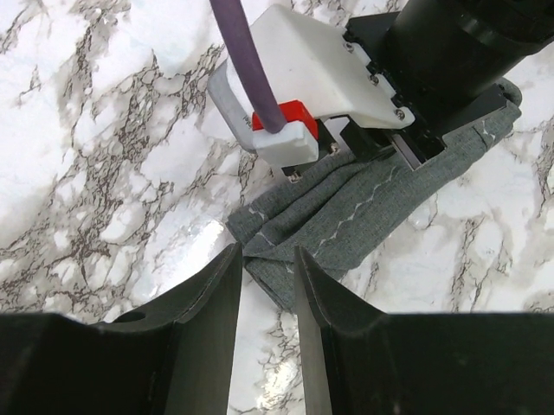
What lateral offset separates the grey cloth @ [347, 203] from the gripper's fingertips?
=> right 5.8 cm
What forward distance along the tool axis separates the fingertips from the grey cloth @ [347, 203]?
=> roughly 8.9 cm
